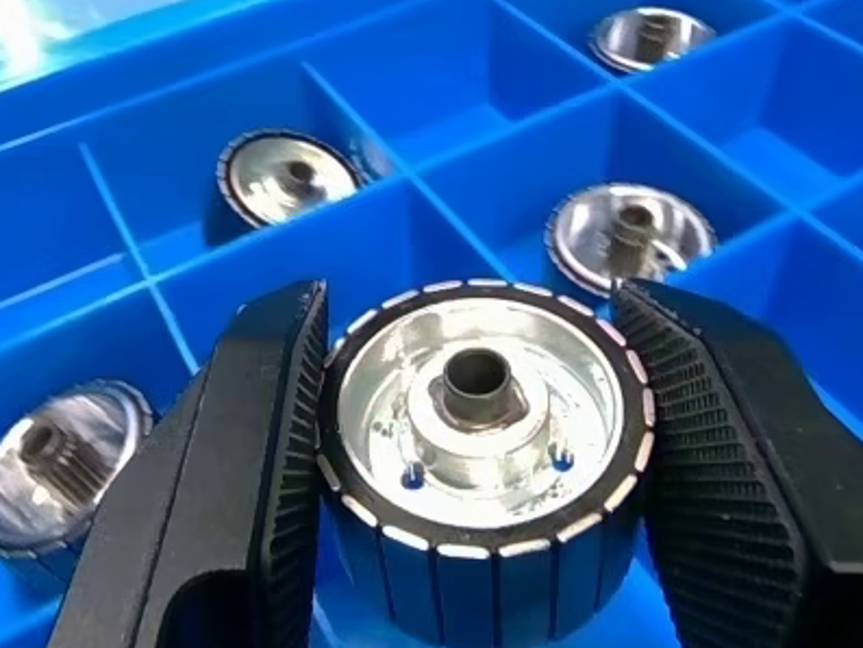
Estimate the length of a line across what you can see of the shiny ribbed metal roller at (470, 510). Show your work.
Real size ≈ 3.7 cm
Edges: (446, 646), (512, 284)
Apparent size = sqrt((512 - 446)^2 + (646 - 284)^2) = 368 px
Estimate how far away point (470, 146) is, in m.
0.181
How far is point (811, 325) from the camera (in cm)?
17.1
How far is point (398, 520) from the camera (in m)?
0.076
